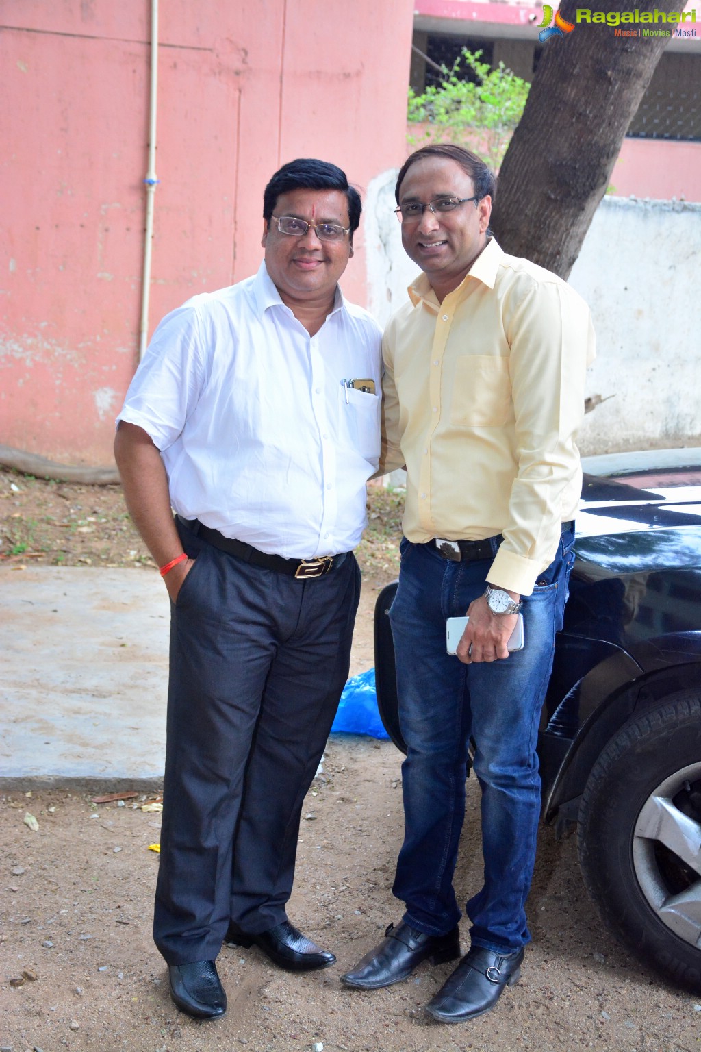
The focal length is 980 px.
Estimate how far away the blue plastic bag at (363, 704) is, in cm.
418.8
